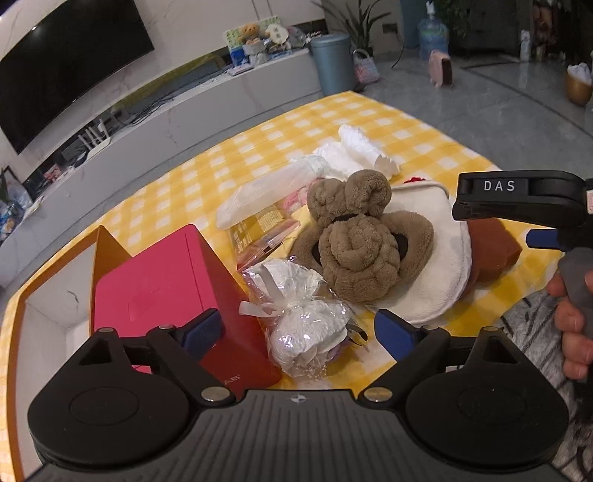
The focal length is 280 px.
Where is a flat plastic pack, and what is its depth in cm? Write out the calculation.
Position in the image: (267, 193)
Opposite edges: (216, 216), (325, 161)
Size in the image = √((325 - 216)² + (216 - 161)²) = 122 px
Actual size ≈ 14.5 cm
Depth = focal length × actual size / size in the image = 280 × 14.5 / 122 = 33.3 cm
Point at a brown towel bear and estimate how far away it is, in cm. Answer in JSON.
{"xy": [355, 237], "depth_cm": 22.6}
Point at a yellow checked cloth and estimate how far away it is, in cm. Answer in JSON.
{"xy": [426, 134], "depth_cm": 40.7}
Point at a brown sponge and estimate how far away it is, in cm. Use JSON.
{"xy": [489, 252], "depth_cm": 22.4}
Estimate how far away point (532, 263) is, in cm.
22.6
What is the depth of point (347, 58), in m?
1.313
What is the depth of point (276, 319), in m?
0.210
